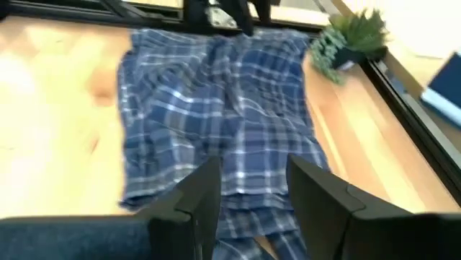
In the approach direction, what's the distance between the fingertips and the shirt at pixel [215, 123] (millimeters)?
About 166 millimeters.

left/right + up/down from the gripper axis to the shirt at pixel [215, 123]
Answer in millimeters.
Move 27 millimeters left and 34 millimeters down.

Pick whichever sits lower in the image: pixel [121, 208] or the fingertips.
Pixel [121, 208] is lower in the image.

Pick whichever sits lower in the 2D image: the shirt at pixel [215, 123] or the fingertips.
The fingertips are lower in the 2D image.

